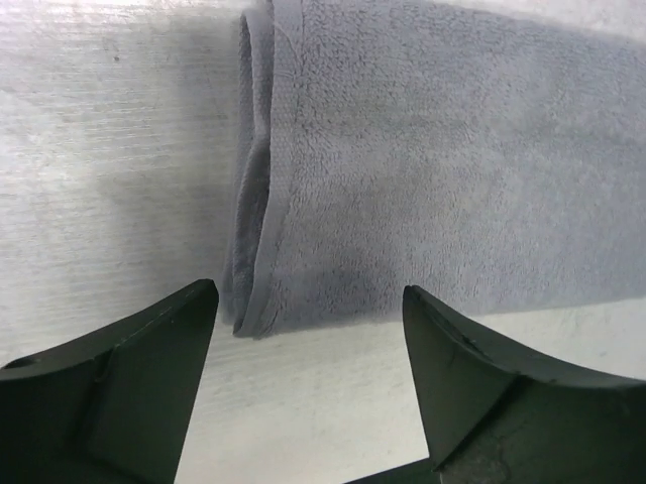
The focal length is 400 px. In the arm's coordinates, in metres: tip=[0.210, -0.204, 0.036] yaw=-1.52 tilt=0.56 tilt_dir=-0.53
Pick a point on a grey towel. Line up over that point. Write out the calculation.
Grey towel: pixel (451, 150)
Spot straight below the gripper: (300, 280)
Error right in the image ≈ 0.064 m
Error up in the image ≈ 0.047 m
Image right, in the arm's axes = (cos(yaw), sin(yaw)) = (cos(-1.52), sin(-1.52)) = (0.051, -0.999)
Image up, in the arm's axes = (-sin(yaw), cos(yaw)) = (0.999, 0.051)
Move = error right · image right + error up · image up = 0.064 · (0.051, -0.999) + 0.047 · (0.999, 0.051) = (0.050, -0.062) m
New position = tip + move = (0.210, -0.204) + (0.050, -0.062) = (0.260, -0.266) m
Length of the move = √(0.050² + (-0.062)²) = 0.080 m
Lined up before the move (within 0.02 m)? 0.080 ≥ 0.02, so no
